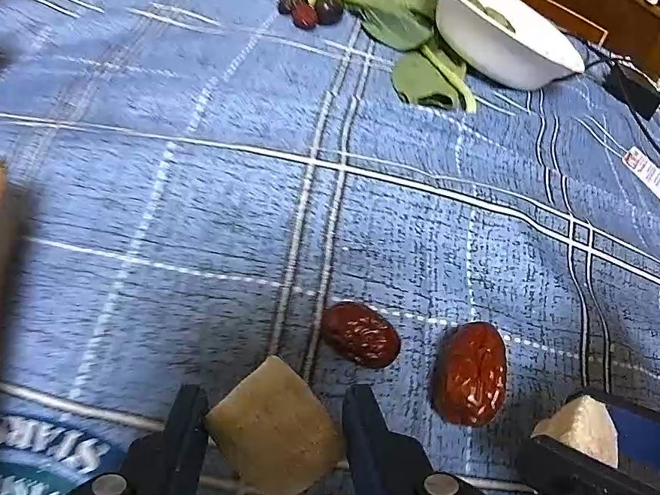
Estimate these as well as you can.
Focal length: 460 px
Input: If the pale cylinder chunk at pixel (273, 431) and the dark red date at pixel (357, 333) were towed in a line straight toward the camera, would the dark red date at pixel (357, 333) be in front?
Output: No
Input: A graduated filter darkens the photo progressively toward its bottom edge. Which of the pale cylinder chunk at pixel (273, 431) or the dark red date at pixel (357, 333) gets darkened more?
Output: The pale cylinder chunk
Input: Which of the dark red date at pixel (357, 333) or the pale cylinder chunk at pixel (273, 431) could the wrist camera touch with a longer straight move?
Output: The dark red date
